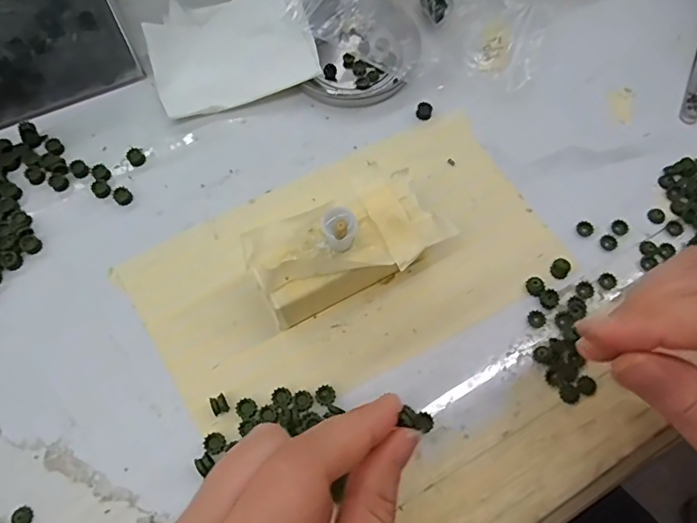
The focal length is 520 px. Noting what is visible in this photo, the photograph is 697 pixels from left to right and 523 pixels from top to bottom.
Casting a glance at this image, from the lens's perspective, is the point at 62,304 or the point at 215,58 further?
the point at 215,58

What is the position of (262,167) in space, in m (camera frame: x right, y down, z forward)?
(-0.046, -0.050, 0.278)

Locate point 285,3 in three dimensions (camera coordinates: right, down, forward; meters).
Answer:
(-0.036, -0.145, 0.292)

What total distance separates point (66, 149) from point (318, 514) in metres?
0.24

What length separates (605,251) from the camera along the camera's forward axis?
257 mm

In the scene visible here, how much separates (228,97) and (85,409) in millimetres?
176

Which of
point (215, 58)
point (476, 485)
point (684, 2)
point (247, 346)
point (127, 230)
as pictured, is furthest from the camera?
point (684, 2)

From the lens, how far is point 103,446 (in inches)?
8.83

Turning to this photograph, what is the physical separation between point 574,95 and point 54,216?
0.29m

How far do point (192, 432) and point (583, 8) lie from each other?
1.071 ft

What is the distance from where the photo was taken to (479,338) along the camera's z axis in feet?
0.80

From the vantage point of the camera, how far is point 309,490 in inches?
5.51

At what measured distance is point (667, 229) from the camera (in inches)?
10.32

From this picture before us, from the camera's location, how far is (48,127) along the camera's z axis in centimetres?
28.8

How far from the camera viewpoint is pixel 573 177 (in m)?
0.27

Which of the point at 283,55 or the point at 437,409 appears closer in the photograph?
the point at 437,409

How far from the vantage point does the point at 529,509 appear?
0.21m

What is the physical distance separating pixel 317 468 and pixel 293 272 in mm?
91

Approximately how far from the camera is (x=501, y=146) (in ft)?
0.92

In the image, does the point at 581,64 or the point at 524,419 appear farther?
the point at 581,64

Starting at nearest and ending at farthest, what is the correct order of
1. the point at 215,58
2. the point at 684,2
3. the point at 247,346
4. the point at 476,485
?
the point at 476,485 < the point at 247,346 < the point at 215,58 < the point at 684,2

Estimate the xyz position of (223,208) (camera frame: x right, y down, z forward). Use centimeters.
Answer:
(-6.5, -2.7, 26.8)

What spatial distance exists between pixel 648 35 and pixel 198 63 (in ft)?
0.88
